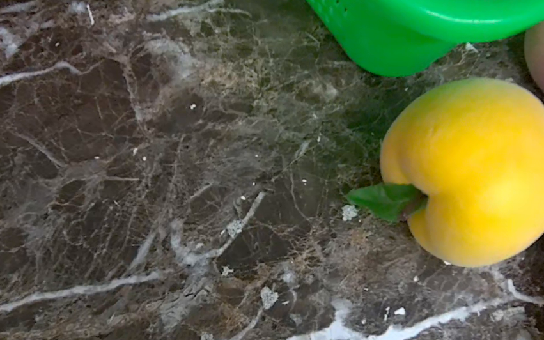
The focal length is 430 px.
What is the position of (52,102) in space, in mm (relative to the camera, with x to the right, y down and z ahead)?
(-121, -33, 248)

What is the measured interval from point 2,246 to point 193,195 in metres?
0.099

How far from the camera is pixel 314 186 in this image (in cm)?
24.3

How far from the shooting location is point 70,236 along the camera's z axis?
0.225 meters

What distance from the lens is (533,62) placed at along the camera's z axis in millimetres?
252

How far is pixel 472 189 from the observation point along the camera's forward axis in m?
0.178

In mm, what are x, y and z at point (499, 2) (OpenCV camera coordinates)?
(86, -58, 169)

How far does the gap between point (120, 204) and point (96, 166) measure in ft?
0.080

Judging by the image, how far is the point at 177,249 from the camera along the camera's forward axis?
0.227m

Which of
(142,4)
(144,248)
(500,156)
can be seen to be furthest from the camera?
(142,4)

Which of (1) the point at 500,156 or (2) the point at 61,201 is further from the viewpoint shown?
(2) the point at 61,201

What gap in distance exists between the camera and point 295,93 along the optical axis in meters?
0.260

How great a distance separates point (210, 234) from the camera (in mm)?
230

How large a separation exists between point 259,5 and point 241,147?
8.7 centimetres

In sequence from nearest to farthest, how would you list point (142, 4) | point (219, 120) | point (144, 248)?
point (144, 248), point (219, 120), point (142, 4)

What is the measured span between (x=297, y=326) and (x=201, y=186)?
8.8 centimetres

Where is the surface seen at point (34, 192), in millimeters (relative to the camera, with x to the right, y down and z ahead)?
(-125, 13, 231)

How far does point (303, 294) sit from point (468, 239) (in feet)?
0.284

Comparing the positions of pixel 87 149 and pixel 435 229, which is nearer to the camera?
pixel 435 229

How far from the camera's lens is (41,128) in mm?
243

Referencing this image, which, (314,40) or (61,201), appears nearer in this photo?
(61,201)

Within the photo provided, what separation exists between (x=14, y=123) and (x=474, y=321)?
0.887 feet

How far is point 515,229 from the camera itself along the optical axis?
0.588 feet
